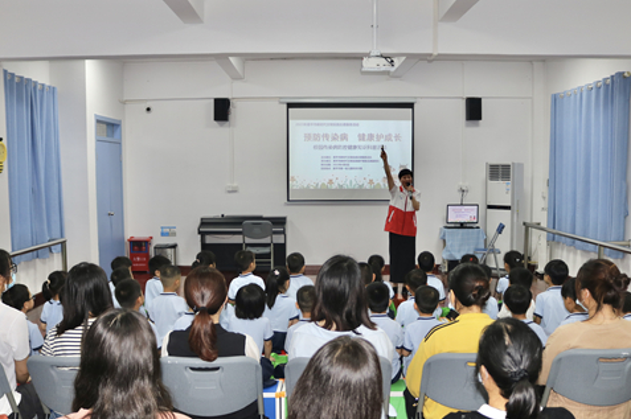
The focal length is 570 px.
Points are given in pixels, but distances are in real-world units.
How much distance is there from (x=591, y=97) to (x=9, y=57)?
6071mm

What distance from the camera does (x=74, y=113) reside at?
23.1ft

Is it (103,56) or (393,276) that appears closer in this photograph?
(103,56)

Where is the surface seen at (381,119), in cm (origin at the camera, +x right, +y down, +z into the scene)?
(96, -130, 838)

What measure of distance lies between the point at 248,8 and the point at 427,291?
3.20 m

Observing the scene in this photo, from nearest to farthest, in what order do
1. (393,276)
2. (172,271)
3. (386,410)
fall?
(386,410) → (172,271) → (393,276)

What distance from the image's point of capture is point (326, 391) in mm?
1280

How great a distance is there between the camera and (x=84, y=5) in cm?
514

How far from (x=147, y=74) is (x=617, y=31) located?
243 inches

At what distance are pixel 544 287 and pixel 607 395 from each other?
16.2 feet

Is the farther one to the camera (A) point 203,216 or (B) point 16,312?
(A) point 203,216

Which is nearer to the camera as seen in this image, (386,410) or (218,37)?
(386,410)

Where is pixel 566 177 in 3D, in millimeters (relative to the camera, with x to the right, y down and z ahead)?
(3133, -394, 7179)

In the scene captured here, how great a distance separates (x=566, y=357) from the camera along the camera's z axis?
2.13 m

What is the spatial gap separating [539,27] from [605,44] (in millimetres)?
622

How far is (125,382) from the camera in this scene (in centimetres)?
142

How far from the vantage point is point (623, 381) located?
2160 millimetres

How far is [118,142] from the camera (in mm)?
8334

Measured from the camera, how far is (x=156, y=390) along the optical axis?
1.46 m

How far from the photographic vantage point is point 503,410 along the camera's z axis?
4.88 feet

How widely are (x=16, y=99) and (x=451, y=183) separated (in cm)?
580

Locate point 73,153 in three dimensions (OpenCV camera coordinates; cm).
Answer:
(-297, -68, 706)

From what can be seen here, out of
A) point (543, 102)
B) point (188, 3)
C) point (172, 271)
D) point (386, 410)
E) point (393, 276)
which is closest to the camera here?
point (386, 410)
